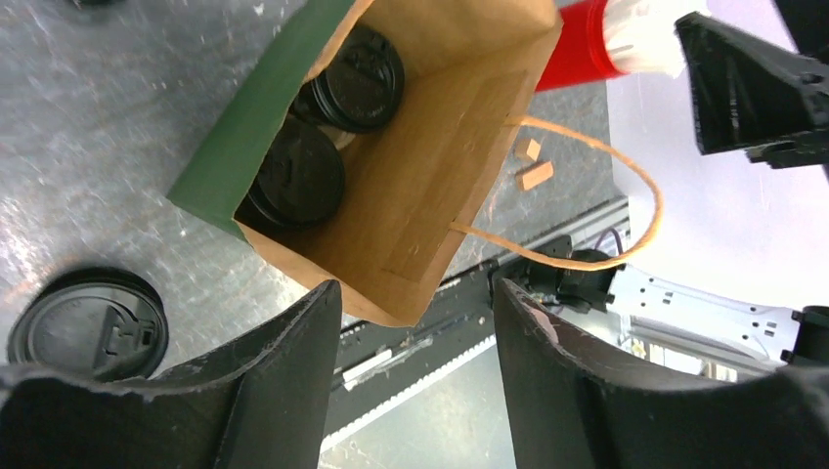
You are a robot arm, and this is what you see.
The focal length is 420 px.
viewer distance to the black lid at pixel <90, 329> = 12 inches.
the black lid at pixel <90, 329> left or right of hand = Left.
